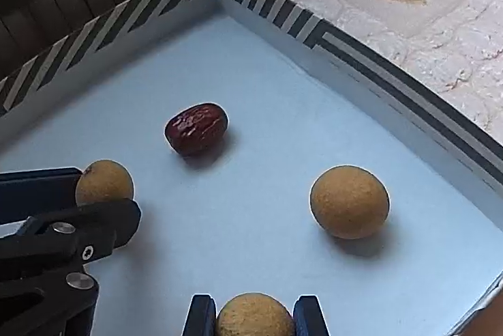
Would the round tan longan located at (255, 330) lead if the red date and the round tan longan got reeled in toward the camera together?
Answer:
Yes
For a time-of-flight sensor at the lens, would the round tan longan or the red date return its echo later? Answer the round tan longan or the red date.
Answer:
The red date
